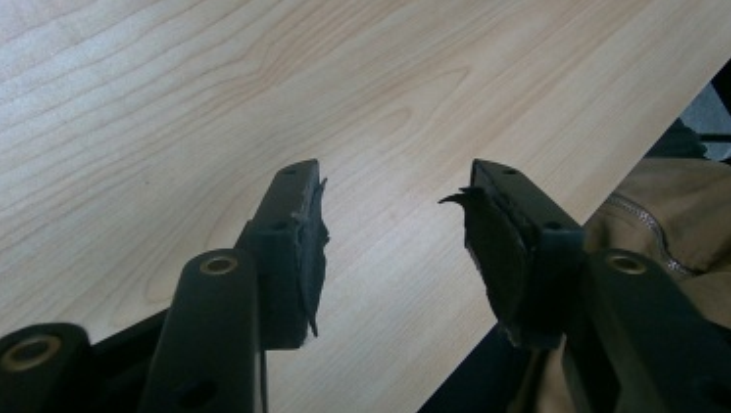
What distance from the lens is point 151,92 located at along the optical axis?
179 mm

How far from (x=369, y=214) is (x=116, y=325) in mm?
120

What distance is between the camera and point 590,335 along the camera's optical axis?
72mm

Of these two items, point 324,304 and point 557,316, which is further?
point 324,304

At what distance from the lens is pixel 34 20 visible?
0.164 m

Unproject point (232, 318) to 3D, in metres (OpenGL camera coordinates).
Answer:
(-0.020, -0.016, -0.063)

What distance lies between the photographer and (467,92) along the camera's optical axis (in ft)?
0.801

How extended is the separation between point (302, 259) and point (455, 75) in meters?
0.189

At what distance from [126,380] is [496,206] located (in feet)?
0.252

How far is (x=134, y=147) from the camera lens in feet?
0.576

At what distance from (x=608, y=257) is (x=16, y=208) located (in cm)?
19.4

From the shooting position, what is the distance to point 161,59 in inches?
7.15

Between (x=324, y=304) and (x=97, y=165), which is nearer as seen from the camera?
(x=97, y=165)

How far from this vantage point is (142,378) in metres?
0.066

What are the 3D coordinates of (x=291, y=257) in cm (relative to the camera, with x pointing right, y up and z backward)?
(-1.4, -1.0, -8.1)

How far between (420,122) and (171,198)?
0.428 ft

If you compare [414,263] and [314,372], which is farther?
[414,263]

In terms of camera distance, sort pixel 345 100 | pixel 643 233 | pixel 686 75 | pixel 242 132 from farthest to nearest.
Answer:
pixel 686 75 > pixel 643 233 > pixel 345 100 > pixel 242 132

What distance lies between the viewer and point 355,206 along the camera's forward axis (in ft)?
0.700

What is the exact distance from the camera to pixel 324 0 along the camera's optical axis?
0.212 m

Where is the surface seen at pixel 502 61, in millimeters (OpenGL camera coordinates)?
(83, 88, -256)

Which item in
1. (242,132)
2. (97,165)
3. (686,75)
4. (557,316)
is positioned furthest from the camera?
(686,75)

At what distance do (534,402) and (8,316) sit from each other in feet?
1.067
